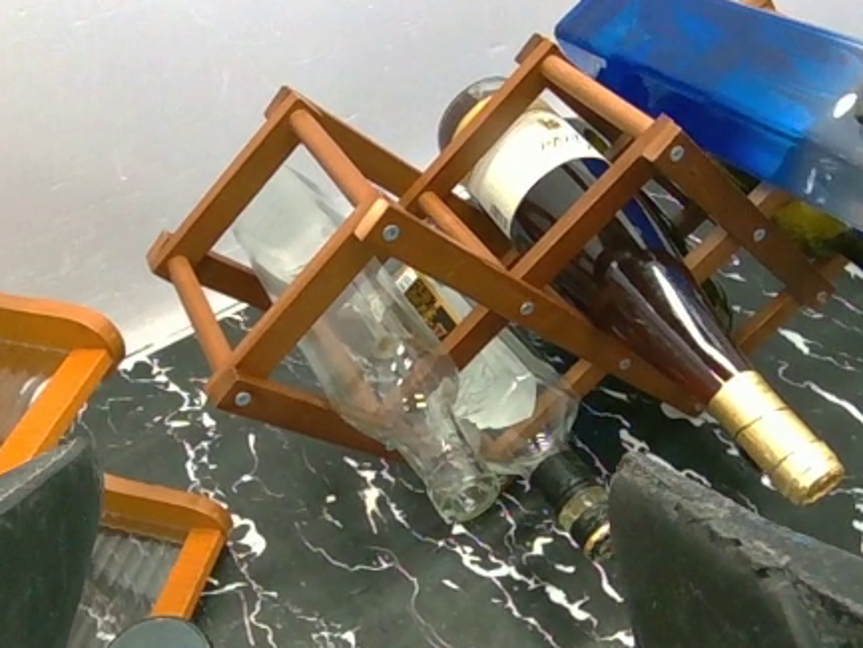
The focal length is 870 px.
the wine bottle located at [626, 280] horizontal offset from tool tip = right: 14.5 cm
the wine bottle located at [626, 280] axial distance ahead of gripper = 25.0 cm
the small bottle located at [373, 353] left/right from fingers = right: 0.8 cm
